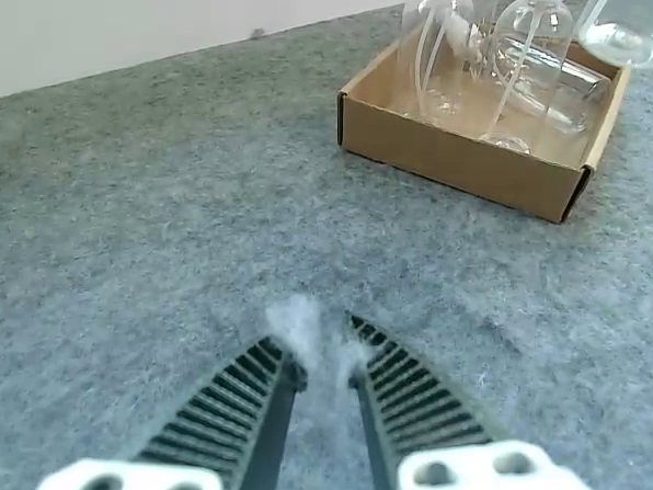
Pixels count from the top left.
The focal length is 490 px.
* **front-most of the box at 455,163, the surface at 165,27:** box at 455,163
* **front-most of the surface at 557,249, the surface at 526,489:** surface at 526,489
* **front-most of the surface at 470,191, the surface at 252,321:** surface at 252,321
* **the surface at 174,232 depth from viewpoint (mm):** 278
